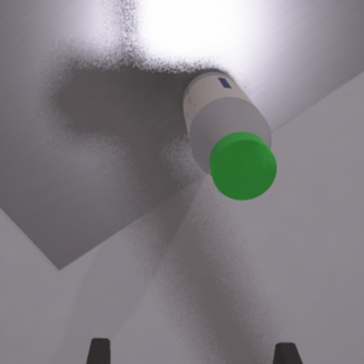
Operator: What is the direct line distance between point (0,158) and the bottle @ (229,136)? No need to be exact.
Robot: About 8 inches apart.
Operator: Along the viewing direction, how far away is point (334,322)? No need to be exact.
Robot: The depth is 17 inches.
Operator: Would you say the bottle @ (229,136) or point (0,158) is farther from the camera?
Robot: The more distant is point (0,158).
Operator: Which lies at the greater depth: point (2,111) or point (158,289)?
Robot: Point (158,289), by depth.
